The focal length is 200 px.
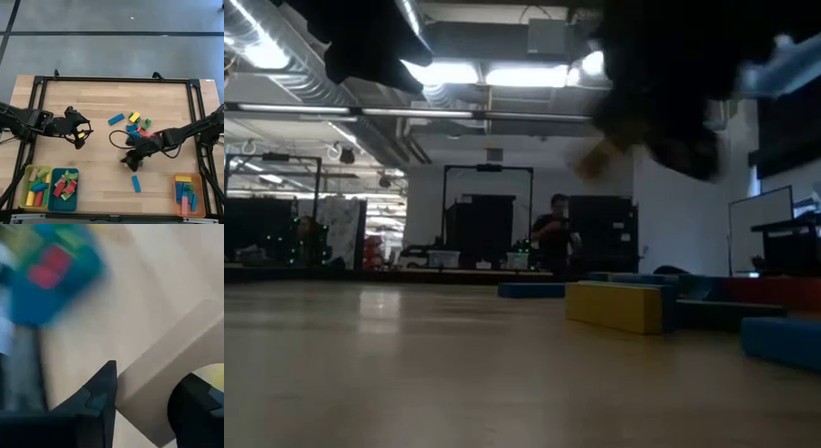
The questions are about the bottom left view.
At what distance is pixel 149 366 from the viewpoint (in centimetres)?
8.4

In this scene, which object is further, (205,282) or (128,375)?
(205,282)

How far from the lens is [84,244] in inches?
11.35

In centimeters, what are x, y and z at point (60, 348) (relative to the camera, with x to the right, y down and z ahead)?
(-8.4, 2.1, 33.8)

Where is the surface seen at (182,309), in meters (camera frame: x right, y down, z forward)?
(0.078, -0.029, 0.219)

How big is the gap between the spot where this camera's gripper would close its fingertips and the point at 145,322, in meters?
0.144

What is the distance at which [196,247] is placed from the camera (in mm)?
226

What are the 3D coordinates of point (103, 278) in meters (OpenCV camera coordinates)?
(-0.012, -0.089, 0.312)

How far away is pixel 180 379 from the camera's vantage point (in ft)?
0.259

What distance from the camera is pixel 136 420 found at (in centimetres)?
8.2

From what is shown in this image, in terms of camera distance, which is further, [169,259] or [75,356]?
[75,356]

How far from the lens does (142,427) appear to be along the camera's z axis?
8.3 centimetres

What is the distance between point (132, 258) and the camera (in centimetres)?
28.4

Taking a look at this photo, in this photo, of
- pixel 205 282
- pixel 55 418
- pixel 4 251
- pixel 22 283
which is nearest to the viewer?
pixel 55 418

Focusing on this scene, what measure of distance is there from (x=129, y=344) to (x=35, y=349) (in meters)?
0.203

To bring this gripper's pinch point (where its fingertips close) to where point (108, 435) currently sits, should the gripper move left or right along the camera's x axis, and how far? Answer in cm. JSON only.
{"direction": "left", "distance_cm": 1.7}

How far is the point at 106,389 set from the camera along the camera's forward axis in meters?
0.070

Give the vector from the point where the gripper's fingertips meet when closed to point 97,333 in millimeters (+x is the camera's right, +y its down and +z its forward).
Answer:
(-35, -22, 184)

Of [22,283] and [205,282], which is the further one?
[22,283]

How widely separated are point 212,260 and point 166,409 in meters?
0.191

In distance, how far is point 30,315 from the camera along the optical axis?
0.342 m

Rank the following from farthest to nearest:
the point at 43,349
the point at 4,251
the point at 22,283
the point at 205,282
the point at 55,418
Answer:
the point at 4,251
the point at 22,283
the point at 43,349
the point at 205,282
the point at 55,418

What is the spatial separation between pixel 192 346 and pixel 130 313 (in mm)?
194

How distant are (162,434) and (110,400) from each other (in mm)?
32

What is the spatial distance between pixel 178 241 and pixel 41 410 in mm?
310

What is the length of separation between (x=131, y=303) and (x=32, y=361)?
21.8 centimetres

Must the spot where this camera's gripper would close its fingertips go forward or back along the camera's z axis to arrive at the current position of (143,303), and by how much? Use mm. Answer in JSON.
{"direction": "forward", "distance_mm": 146}
